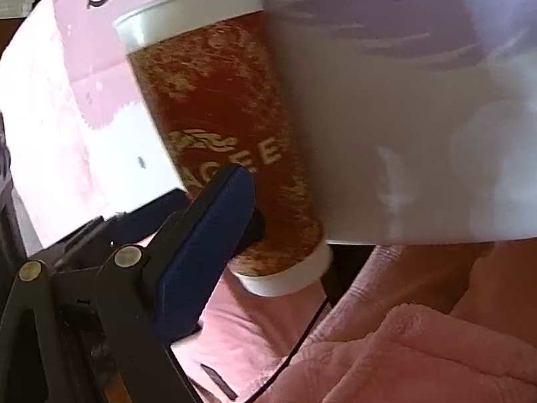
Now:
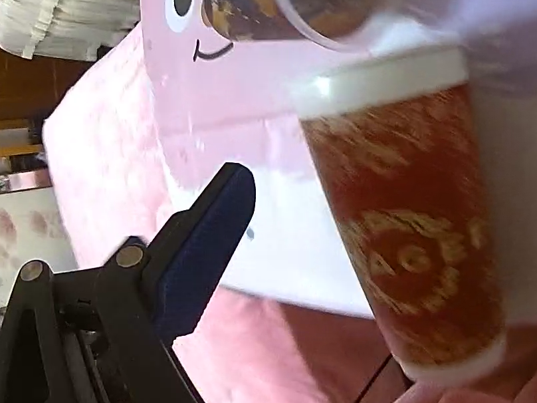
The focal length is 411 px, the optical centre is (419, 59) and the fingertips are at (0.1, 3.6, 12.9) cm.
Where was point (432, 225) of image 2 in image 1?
[221, 143]
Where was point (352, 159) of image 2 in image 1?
[155, 87]
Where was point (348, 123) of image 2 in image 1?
[148, 56]
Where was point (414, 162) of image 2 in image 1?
[198, 87]
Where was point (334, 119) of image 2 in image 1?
[140, 53]
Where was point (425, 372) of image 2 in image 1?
[257, 284]
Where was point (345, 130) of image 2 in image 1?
[147, 62]
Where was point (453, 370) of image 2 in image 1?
[277, 281]
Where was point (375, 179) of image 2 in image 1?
[172, 104]
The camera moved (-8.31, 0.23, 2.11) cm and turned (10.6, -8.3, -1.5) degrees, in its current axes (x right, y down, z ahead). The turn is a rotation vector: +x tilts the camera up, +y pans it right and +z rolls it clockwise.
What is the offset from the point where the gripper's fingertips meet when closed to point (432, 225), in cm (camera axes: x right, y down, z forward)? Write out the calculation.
In image 1: (221, 143)
Lens distortion: too large to triangulate
Depth by eye ≈ 17.5 cm
Right of the camera ≈ 0.6 cm
Down from the camera ≈ 7.5 cm
From the fingertips = (right, down, depth) - fingertips = (0.6, 7.5, 17.5) - (0.1, 3.6, 12.9) = (0.5, 3.9, 4.6) cm
Is that point where the fingertips would close? no
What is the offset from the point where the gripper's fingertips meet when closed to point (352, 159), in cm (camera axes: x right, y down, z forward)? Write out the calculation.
In image 1: (155, 87)
Lens distortion: too large to triangulate
Depth by eye ≈ 17.4 cm
Right of the camera ≈ -2.9 cm
Down from the camera ≈ 4.4 cm
From the fingertips = (right, down, depth) - fingertips = (-2.9, 4.4, 17.4) - (0.1, 3.6, 12.9) = (-3.0, 0.8, 4.5) cm
Is that point where the fingertips would close? no
